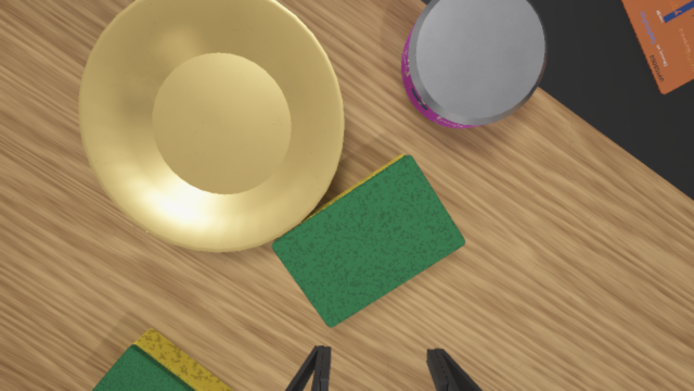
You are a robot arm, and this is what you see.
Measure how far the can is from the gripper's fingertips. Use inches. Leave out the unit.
6.8

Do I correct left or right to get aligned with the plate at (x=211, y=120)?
left

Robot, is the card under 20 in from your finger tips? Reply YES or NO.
YES

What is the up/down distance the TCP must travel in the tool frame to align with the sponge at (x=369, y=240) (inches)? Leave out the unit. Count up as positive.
0.3

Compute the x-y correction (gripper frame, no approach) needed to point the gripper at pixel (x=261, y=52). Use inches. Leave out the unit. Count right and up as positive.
[-2.8, 5.2]

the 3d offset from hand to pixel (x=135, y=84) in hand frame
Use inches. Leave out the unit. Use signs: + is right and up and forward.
[-6.1, 4.4, 5.0]

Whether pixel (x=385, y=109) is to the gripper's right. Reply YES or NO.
YES

